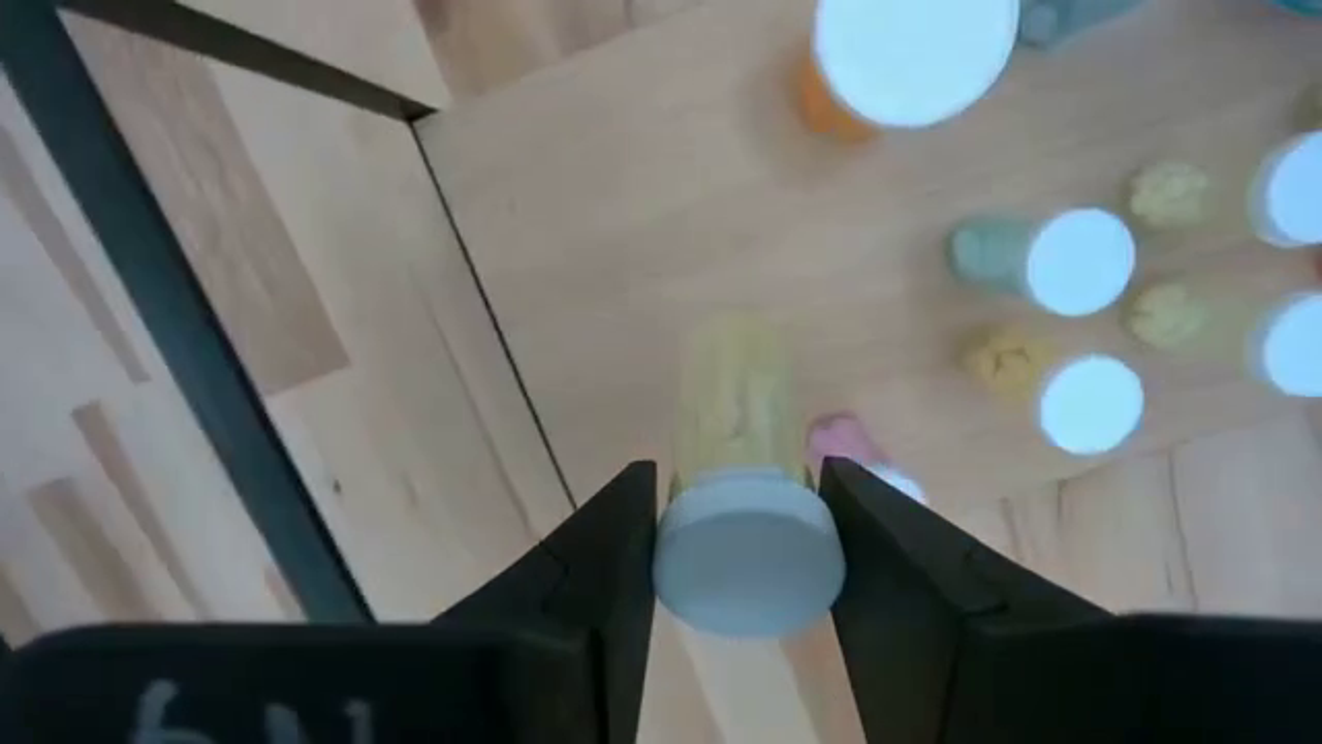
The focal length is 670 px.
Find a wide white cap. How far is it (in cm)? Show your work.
Pixel: (750, 556)
Opposite edges: (655, 551), (841, 551)
Apparent size = 841 - 655 = 186 px
Real size: about 2.4 cm
Depth = focal length * real size / apparent size = 670 * 2.4 / 186 = 8.6 cm
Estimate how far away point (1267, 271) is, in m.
0.23
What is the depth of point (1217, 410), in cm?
24.6
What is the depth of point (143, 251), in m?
0.10
